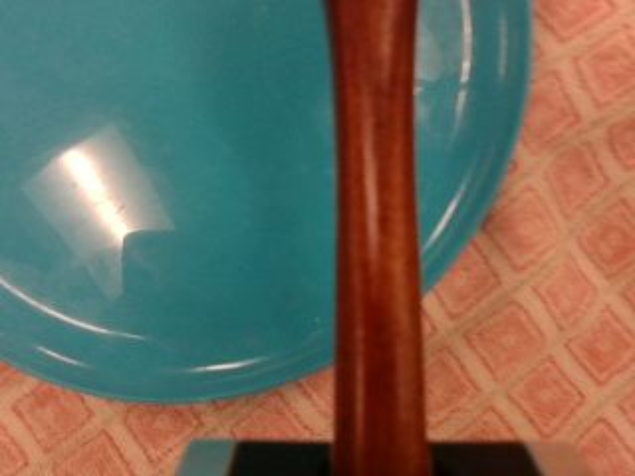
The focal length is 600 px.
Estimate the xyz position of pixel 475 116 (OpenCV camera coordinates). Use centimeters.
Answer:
(3.9, -3.2, 15.9)

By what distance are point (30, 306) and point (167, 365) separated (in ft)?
0.128

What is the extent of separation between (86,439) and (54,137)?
82mm

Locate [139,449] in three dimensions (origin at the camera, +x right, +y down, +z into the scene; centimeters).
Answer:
(-5.2, 5.9, 16.8)

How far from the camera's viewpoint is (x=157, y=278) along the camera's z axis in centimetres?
16.3

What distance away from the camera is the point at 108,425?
16.9 cm

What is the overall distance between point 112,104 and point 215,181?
0.108 feet

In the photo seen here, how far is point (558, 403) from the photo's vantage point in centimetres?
16.8

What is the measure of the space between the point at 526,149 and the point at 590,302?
47 mm

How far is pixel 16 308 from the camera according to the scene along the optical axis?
16.0cm

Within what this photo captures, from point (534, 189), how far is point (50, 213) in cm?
12.9

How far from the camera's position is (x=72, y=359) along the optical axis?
0.160 meters

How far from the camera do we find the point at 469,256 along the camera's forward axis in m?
0.169

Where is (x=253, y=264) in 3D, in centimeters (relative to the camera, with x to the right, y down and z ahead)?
(-2.0, 0.8, 16.4)

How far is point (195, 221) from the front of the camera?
0.162 m

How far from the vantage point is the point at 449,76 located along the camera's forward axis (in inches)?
6.32

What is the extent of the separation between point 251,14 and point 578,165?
0.321 feet

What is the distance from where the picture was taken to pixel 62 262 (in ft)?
0.529
